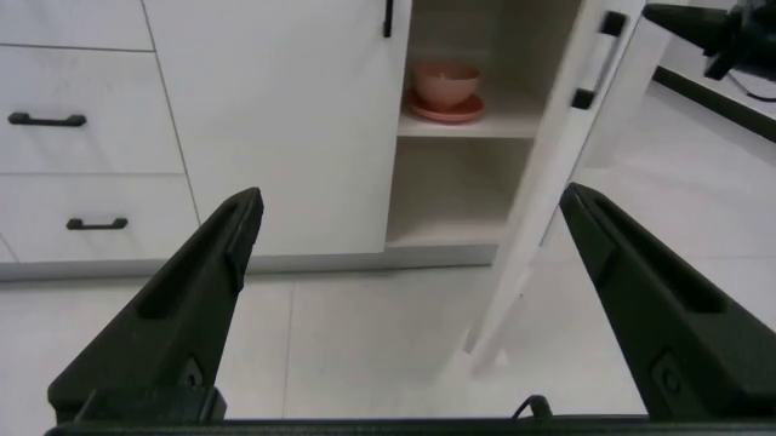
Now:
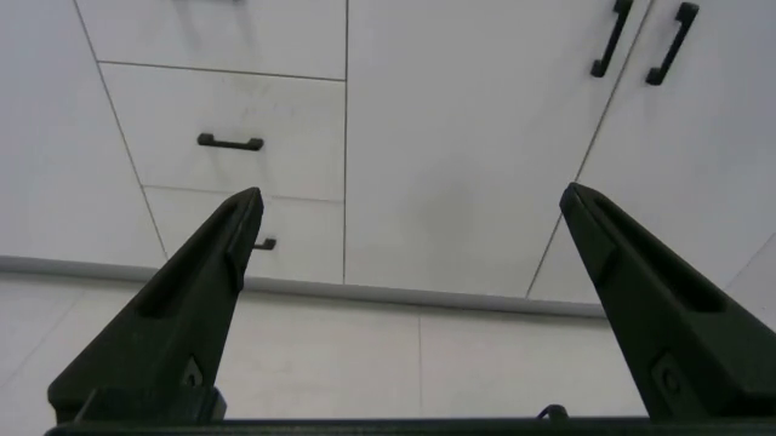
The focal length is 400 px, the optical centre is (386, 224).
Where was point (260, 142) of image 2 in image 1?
[81, 118]
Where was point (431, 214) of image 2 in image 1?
[272, 179]
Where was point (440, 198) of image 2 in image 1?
[277, 162]
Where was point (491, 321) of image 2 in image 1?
[362, 281]
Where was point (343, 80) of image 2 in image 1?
[152, 51]
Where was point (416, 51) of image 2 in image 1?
[214, 19]
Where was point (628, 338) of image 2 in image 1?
on the gripper
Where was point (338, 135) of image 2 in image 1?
[160, 106]
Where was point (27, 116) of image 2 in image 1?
out of view
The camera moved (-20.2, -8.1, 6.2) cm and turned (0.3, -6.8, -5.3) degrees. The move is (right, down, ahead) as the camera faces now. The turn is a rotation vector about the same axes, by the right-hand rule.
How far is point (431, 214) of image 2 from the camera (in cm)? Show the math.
In image 1: (272, 179)
Lens distortion: small
Without the rotation = (272, 179) rotated by (-0.3, 6.8, 5.3) degrees = (326, 174)
Disparity in x = 326 - 431 = -105 px
Pixels from centre = 326 - 386 = -60 px
Depth = (focal length * move right - pixels from centre * move ahead) / disparity = (400 * (-20.2) - (-60) * 6.2) / (-105) = (-8080 - (-372)) / (-105) = -7708 / (-105) = 73.4 cm
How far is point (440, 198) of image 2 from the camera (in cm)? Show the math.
In image 1: (277, 162)
Lens distortion: small
Without the rotation = (277, 162) rotated by (-0.3, 6.8, 5.3) degrees = (333, 158)
Disparity in x = 333 - 440 = -107 px
Pixels from centre = 333 - 386 = -53 px
Depth = (focal length * move right - pixels from centre * move ahead) / disparity = (400 * (-20.2) - (-53) * 6.2) / (-107) = (-8080 - (-328.6)) / (-107) = -7751.4 / (-107) = 72.4 cm
